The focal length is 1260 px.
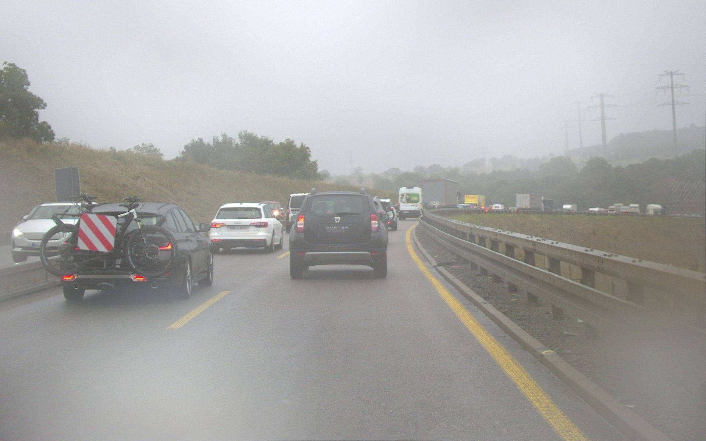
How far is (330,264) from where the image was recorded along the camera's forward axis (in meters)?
23.0

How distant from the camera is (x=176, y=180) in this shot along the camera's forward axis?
16.9m

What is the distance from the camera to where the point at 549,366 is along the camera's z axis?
10.9 metres

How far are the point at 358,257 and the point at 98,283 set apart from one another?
6745 millimetres

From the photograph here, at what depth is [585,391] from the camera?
920 cm

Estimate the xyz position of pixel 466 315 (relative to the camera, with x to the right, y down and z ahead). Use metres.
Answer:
(1.45, 1.23, 15.75)

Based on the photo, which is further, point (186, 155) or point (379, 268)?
point (379, 268)

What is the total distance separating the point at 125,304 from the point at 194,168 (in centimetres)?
202

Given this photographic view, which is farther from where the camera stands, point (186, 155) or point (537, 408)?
point (186, 155)

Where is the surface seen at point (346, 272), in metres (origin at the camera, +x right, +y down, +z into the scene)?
(-0.07, 0.99, 22.36)

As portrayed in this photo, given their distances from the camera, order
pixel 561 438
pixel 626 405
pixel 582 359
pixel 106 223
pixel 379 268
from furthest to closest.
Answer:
pixel 379 268
pixel 106 223
pixel 582 359
pixel 626 405
pixel 561 438

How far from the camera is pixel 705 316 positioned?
785 centimetres

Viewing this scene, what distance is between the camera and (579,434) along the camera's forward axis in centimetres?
783

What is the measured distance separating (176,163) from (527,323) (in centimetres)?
552

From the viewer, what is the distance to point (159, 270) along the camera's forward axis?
1703 cm

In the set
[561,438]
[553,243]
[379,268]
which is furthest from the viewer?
[379,268]

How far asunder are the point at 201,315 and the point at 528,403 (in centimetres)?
834

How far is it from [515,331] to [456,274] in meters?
9.32

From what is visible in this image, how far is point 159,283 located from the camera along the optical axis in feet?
56.2

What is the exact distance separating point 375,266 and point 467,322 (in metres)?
7.96

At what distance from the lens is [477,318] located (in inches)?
598

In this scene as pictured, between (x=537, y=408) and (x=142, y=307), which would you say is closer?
(x=537, y=408)

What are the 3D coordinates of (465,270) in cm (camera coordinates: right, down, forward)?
(215, 102, 2362)
